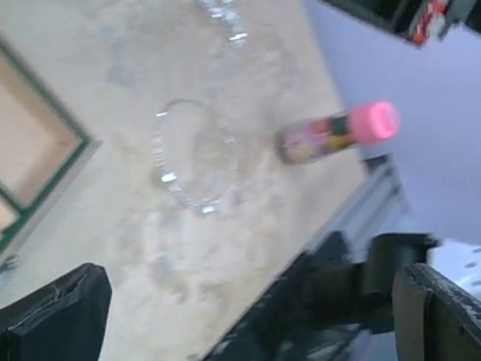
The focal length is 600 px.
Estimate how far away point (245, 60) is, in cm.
65.1
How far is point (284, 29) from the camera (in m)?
0.730
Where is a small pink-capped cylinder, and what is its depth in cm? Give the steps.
Pixel: (311, 139)
Endpoints: (278, 148), (397, 116)
Size in the image = sqrt((397 - 278)^2 + (148 - 116)^2) = 123 px
Physical size ≈ 13.7 cm
Distance = focal length * physical size / size in the image = 600 * 13.7 / 123 = 66.8 cm
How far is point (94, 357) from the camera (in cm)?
13.5
